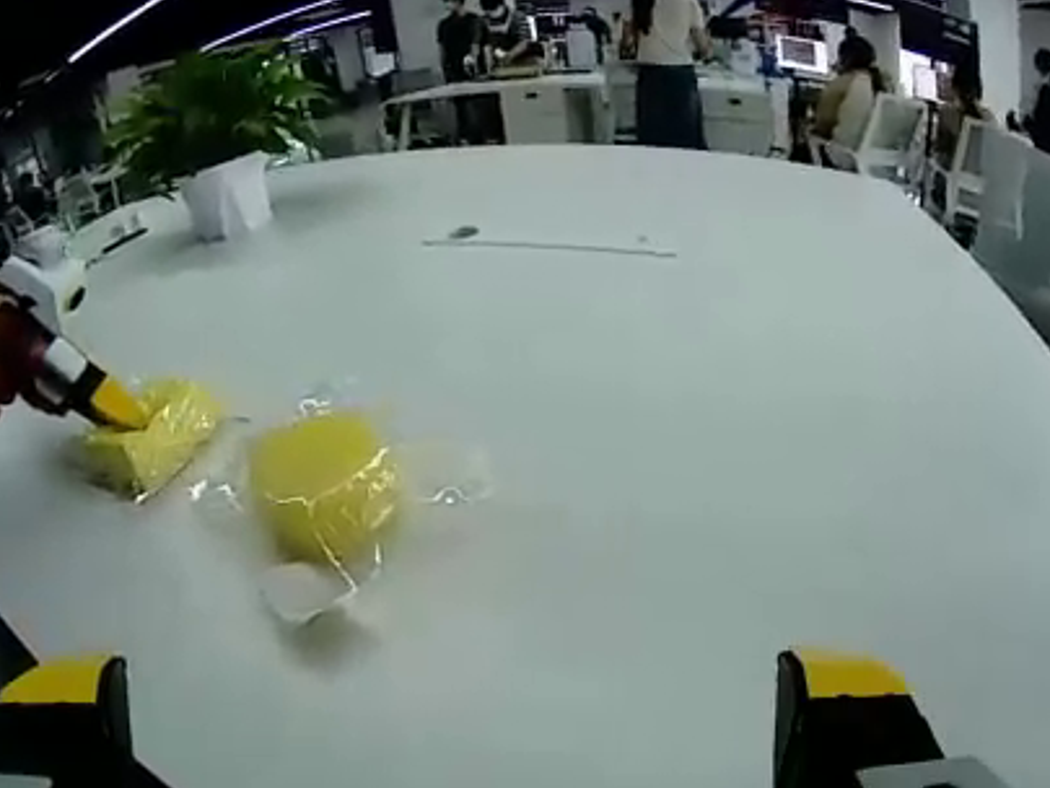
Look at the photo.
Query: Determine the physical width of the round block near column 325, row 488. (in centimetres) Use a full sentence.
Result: Edge to edge, the round block near column 325, row 488 spans 7.5cm.
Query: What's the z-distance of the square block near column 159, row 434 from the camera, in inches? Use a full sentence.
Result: The square block near column 159, row 434 has a depth from the camera of 13.3in.
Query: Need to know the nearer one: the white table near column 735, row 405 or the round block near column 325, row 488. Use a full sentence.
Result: In the depth comparison of the white table near column 735, row 405 and the round block near column 325, row 488, the closer one is the round block.
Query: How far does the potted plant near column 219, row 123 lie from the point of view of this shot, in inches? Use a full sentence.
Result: In camera coordinates, the potted plant near column 219, row 123 has a depth of 27.4in.
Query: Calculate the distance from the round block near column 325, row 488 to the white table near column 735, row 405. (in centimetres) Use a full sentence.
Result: A straight line from the round block near column 325, row 488 to the white table near column 735, row 405 would be 25.6cm long.
